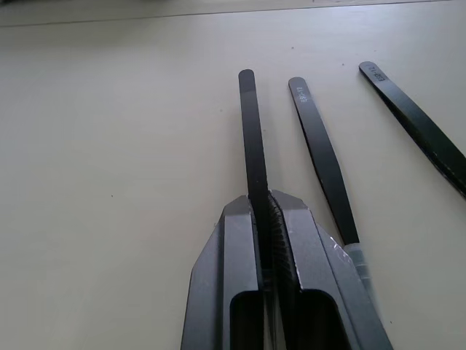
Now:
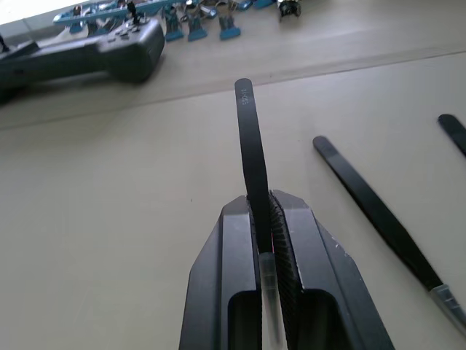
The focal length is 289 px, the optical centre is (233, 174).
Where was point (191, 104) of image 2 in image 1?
[213, 13]
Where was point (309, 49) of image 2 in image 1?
out of view
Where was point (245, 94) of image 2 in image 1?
moved
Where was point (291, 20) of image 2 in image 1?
out of view
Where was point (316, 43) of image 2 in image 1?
out of view
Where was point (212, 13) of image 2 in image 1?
out of view
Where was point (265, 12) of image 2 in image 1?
out of view
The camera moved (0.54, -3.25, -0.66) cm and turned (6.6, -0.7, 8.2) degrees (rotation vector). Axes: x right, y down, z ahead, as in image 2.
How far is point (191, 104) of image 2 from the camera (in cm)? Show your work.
Same point in image 1: (213, 13)
Lens distortion: small
Corrected for the turn = (213, 13) rotated by (-6.6, 0.7, -8.2) degrees = (198, 58)
Parallax in y = 58 - 104 = -46 px
Pixels from centre = 58 - 174 = -116 px
Depth = (focal length * move down - pixels from centre * move ahead) / parallax = (289 * (-3.25) - (-116) * (-0.66)) / (-46) = (-939.25 - 76.56) / (-46) = -1015.81 / (-46) = 22.1 cm
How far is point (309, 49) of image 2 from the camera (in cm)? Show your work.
Same point in image 1: out of view, so can't triangulate
Depth: about 23.1 cm
